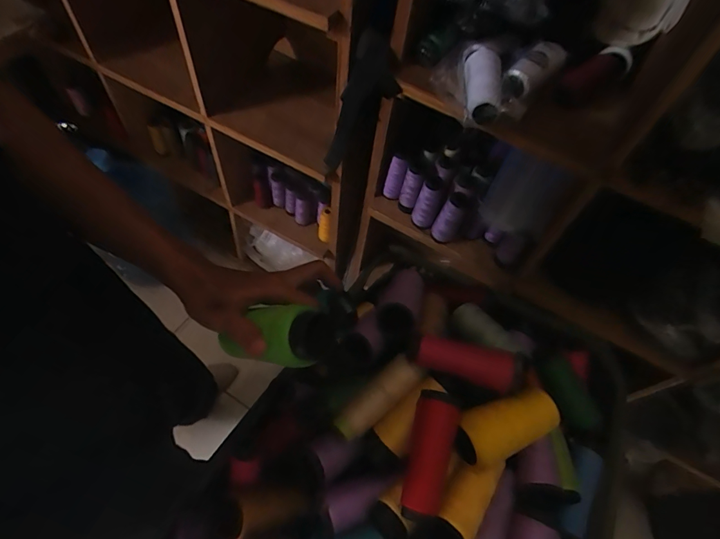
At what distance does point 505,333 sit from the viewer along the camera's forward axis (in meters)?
0.487

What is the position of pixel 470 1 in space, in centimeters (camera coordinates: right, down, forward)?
(14.4, -34.9, 52.7)

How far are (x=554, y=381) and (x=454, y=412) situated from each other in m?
0.180

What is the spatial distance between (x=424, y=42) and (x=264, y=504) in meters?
0.627

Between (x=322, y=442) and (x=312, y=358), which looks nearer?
(x=312, y=358)

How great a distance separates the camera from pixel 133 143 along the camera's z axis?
3.858 ft

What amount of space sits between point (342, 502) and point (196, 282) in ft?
0.865

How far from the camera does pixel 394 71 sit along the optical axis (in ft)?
1.926

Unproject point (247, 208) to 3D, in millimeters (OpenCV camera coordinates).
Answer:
(-321, -174, 1159)

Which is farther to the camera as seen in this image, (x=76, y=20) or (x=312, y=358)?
(x=76, y=20)

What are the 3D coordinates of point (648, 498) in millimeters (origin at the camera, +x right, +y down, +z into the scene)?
(773, 616, 1087)

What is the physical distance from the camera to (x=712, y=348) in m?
0.640

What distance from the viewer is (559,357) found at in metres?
0.515

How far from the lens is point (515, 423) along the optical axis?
0.407 m

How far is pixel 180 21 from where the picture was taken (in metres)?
0.745

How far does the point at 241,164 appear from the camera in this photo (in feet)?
3.556

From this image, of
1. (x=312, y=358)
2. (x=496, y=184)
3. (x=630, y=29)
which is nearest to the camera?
(x=312, y=358)

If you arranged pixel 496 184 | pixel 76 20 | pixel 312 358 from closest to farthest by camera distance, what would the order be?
1. pixel 312 358
2. pixel 496 184
3. pixel 76 20

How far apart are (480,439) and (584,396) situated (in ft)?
0.625

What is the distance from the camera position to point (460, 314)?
1.711 feet

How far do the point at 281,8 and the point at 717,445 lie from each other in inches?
48.27

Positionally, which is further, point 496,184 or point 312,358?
point 496,184

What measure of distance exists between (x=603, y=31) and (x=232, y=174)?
875 mm
